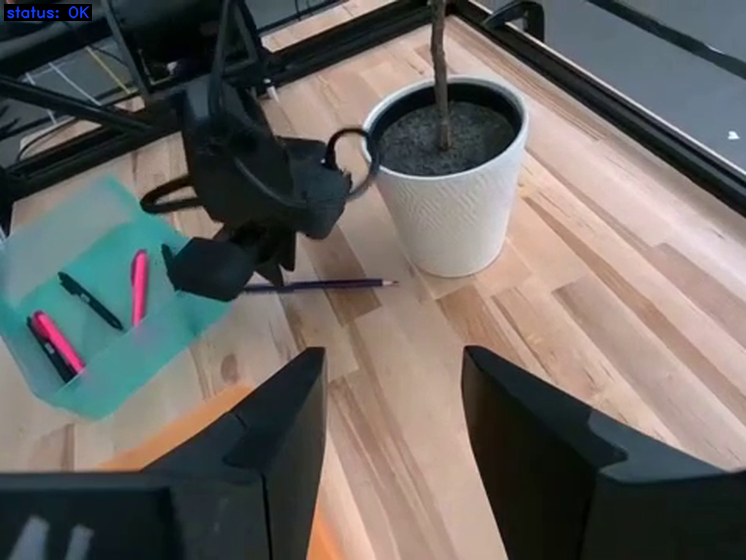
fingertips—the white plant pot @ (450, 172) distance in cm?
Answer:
31.1
